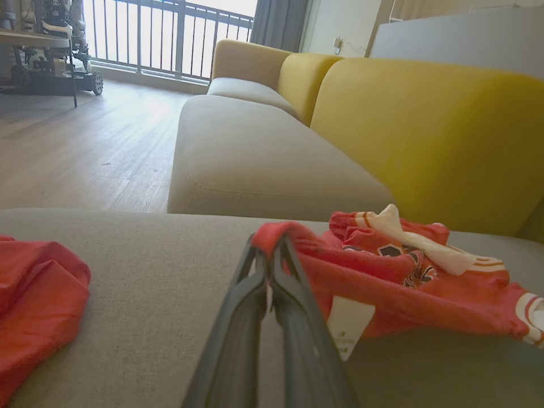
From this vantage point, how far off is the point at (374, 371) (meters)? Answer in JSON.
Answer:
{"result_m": 0.229}
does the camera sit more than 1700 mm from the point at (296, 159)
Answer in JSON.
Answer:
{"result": false}
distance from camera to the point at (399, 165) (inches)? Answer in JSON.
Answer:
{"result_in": 31.0}
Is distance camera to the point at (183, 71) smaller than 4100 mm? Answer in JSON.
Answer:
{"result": true}
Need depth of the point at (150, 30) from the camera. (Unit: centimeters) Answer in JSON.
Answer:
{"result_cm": 275.0}
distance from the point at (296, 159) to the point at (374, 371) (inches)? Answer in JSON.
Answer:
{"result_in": 23.4}
